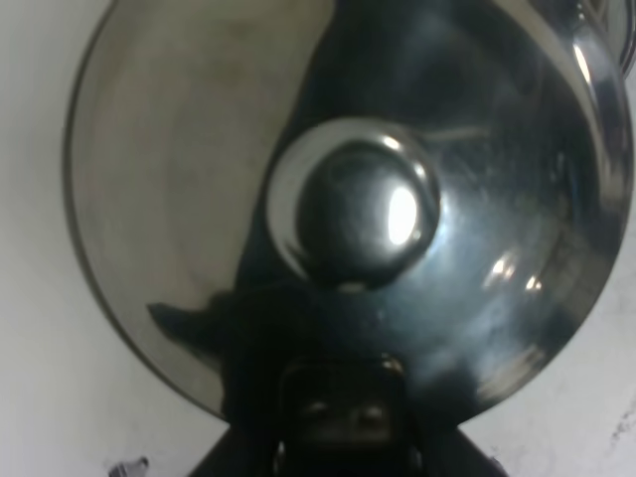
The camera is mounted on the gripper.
- How far does the camera sit from pixel (59, 163)?
- 27.7 centimetres
- Tell me the distance between the camera and pixel (202, 437).
- 27.1 centimetres
- Find the distance between pixel (7, 172) and pixel (1, 270).
- 4.6 centimetres
- Depth reading at pixel (7, 172)?
- 28.1 centimetres
- How far away does pixel (42, 321) sit from the point where this was shot?
- 28.0 centimetres
